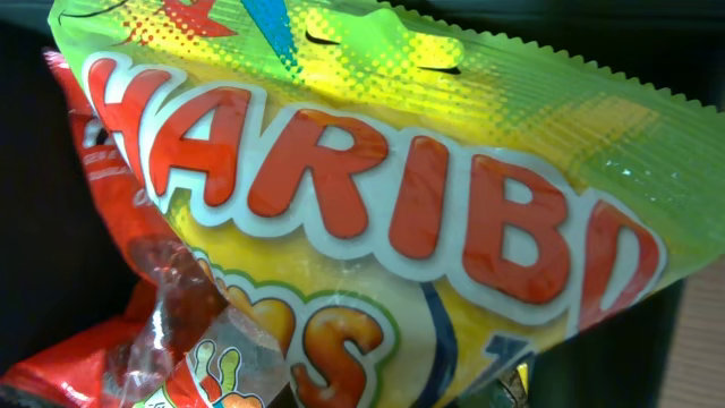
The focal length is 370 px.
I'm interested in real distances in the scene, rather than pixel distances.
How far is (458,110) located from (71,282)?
6.23 inches

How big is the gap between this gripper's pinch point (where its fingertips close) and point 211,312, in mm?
57

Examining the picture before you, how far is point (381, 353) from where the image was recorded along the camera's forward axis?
0.064m

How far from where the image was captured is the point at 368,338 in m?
0.064

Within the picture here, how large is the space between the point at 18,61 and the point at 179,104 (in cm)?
8.7

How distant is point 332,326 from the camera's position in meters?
0.065

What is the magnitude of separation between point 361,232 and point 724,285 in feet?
0.525

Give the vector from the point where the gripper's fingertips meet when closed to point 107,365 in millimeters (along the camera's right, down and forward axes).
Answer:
(-92, 25, 38)

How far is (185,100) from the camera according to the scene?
0.083 m

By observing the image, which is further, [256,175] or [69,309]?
[69,309]

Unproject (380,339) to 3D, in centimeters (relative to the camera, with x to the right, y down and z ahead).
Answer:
(0.4, 2.4, 6.4)

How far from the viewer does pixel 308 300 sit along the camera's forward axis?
66 mm

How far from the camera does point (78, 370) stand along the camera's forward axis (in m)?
0.133

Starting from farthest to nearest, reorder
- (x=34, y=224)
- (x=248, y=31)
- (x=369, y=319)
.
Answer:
(x=34, y=224) > (x=248, y=31) > (x=369, y=319)

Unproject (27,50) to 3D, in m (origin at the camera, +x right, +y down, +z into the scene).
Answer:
(-0.111, -0.051, 0.122)

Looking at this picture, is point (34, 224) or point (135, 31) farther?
point (34, 224)

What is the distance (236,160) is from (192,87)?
2.4cm

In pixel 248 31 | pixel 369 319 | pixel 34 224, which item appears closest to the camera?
pixel 369 319

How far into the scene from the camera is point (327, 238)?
6.8cm

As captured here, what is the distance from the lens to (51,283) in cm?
13.9

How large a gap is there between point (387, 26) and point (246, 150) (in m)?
0.042

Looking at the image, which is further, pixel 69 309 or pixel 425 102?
pixel 69 309

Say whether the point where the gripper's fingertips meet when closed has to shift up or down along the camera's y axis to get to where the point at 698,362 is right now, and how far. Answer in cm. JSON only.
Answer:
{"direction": "down", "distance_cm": 2.9}

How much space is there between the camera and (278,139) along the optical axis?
0.077 m

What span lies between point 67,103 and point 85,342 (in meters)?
0.090

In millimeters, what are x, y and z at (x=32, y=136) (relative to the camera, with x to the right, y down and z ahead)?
(-115, -23, 128)

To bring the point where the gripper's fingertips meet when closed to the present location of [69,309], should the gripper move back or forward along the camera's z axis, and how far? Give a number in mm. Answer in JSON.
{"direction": "forward", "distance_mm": 49}
